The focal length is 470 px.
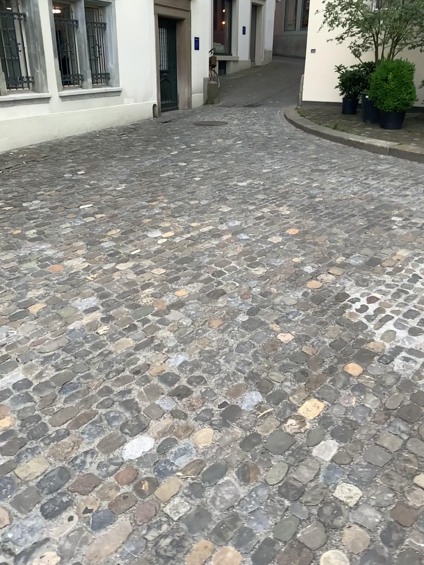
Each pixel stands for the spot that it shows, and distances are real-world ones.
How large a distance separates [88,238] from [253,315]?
1.74m

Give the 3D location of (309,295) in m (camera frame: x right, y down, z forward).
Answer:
(0.62, 0.12, 2.96)

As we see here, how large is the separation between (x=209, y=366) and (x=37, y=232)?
236 cm

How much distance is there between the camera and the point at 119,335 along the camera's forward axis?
102 inches

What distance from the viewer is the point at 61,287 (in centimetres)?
308

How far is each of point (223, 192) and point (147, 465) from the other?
139 inches

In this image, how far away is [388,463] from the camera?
179 centimetres

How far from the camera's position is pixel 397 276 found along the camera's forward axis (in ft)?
10.5

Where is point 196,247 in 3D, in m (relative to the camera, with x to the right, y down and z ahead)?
(-0.11, -0.23, 3.66)

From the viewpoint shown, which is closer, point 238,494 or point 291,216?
point 238,494

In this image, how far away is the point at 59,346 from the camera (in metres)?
2.49

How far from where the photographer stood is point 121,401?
2.11m

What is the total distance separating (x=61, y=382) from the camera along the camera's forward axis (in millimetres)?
2234

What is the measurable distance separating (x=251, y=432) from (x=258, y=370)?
41 cm

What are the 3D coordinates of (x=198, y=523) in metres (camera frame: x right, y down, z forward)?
(-0.04, 0.83, 1.58)

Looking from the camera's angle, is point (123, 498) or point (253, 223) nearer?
point (123, 498)

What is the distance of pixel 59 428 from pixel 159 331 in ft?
2.66

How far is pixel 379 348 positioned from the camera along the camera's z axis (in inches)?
96.7

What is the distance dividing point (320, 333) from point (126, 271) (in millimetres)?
1426

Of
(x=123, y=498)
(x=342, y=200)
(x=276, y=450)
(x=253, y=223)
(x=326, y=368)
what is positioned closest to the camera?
(x=123, y=498)

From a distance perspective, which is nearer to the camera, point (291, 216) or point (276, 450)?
point (276, 450)

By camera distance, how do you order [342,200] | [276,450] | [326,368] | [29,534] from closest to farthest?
[29,534], [276,450], [326,368], [342,200]

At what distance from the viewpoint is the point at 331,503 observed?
1.64 m
